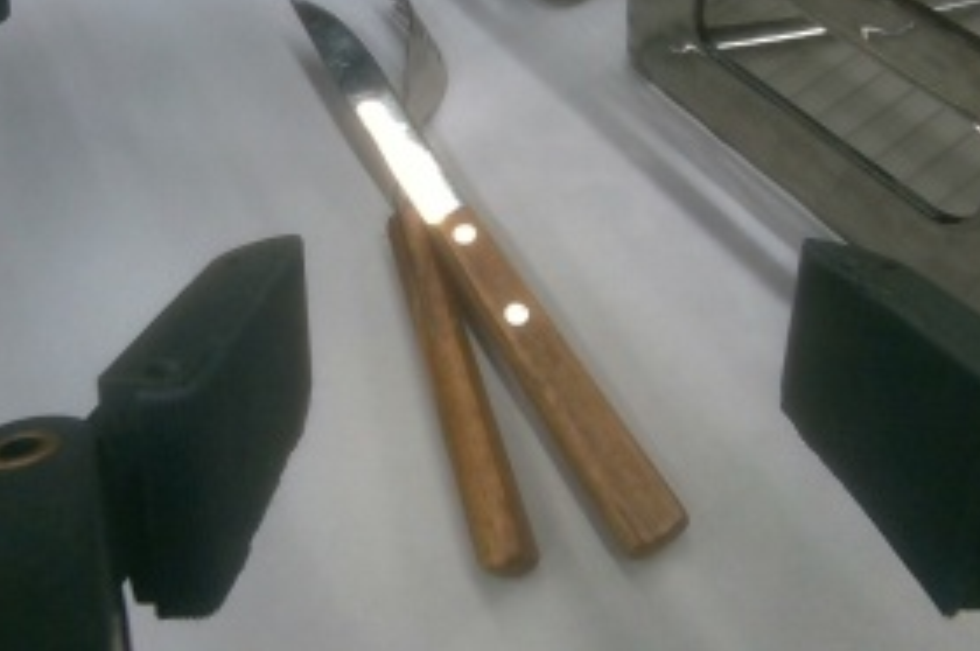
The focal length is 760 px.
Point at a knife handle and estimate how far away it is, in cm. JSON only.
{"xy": [635, 505], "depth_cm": 16.3}
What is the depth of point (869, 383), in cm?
8.2
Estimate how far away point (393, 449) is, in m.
0.188
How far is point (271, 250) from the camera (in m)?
0.095
